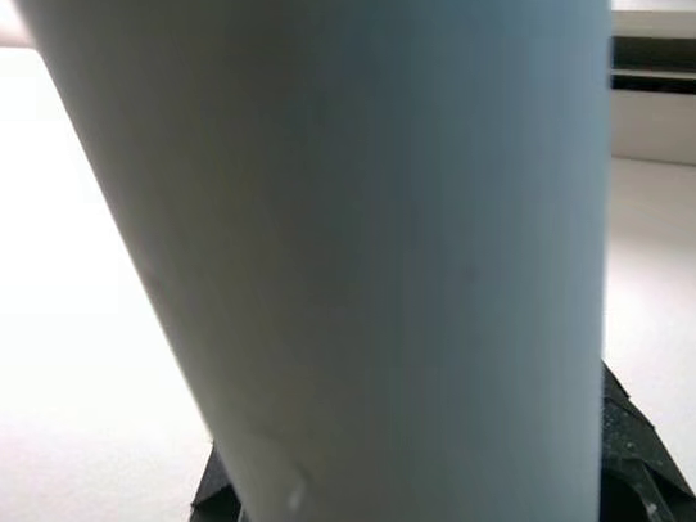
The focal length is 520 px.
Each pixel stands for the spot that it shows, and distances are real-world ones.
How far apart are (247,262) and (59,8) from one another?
0.03 meters

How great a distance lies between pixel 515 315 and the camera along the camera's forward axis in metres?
0.06

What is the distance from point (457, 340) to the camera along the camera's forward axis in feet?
0.20

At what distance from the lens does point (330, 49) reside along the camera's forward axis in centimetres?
4.7

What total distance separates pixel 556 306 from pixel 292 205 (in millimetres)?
34

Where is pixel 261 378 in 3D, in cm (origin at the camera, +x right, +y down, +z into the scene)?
(-1.1, 1.5, 6.5)

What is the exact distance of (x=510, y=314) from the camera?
0.198ft

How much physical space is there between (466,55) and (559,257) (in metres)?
0.03

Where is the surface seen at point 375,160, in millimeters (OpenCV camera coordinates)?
(3, -10, 51)

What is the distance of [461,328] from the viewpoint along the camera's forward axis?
0.06 m

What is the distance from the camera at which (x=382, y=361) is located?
0.200 ft

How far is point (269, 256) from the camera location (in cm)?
5.7

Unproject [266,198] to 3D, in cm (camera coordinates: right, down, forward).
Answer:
(-0.8, -0.7, 5.4)

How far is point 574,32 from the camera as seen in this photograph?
48 mm

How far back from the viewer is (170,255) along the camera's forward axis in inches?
2.45

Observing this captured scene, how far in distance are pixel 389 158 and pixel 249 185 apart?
15mm

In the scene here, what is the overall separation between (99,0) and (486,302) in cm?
5.0
